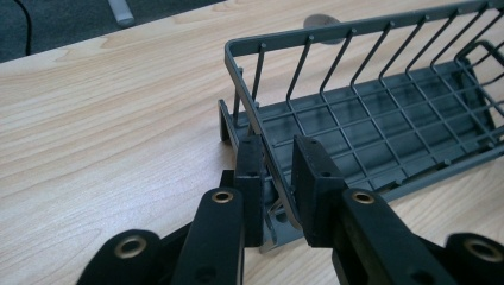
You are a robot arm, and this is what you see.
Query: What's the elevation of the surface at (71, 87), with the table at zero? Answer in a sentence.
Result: Its height is 0.000 m.
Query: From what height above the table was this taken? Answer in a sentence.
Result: It's 0.193 m up.
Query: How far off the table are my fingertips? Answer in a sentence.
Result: I'd estimate 0.089 m.
